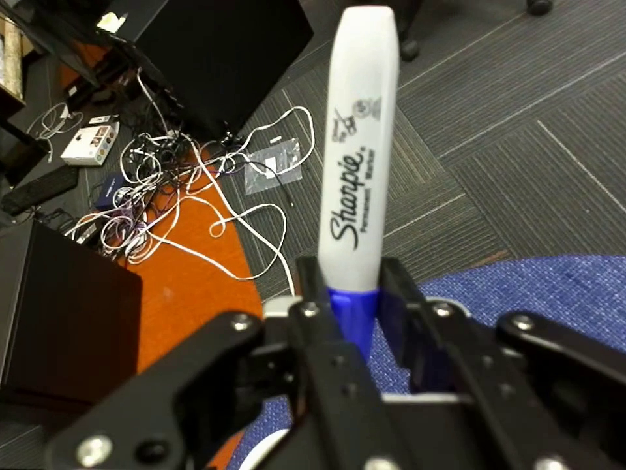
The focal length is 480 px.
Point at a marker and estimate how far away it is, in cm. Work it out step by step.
Position in the image: (360, 150)
Opposite edges: (322, 178), (388, 183)
Size in the image = sqrt((388 - 322)**2 + (183 - 178)**2) = 66 px
Real size ~ 2.1 cm
Depth = focal length * real size / size in the image = 480 * 2.1 / 66 = 15.3 cm
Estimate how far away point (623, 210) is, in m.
0.985
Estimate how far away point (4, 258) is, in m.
1.127
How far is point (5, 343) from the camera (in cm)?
100.3
